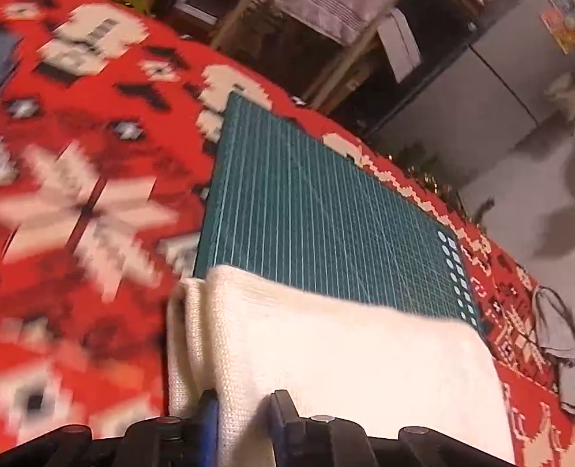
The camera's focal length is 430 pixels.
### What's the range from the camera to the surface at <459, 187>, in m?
I'd say 1.857 meters.

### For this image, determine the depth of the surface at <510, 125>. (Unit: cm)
About 159.1 centimeters from the camera.

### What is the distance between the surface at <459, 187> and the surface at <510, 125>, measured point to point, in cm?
About 39.2 centimeters, straight-line.

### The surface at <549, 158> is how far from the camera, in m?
Roughly 1.557 meters.

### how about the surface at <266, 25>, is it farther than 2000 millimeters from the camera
no

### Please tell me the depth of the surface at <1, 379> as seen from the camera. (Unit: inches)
5.2 inches from the camera.

